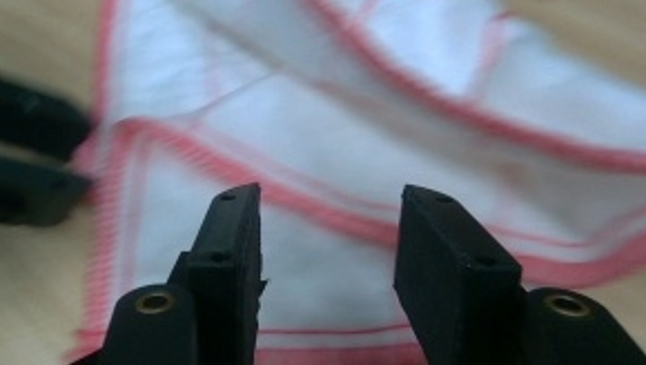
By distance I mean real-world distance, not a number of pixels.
dist the spot at pixel (x=497, y=232) to the spot at pixel (x=65, y=214): 5.4 inches
the spot at pixel (x=76, y=43) camera range: 7.8 inches
the spot at pixel (x=497, y=232)-the spot at pixel (x=366, y=361) closer to camera: the spot at pixel (x=366, y=361)
the spot at pixel (x=65, y=214) camera depth: 5.7 inches
the spot at pixel (x=297, y=230) distance to camera: 6.1 inches
the spot at pixel (x=139, y=83) depth: 7.1 inches
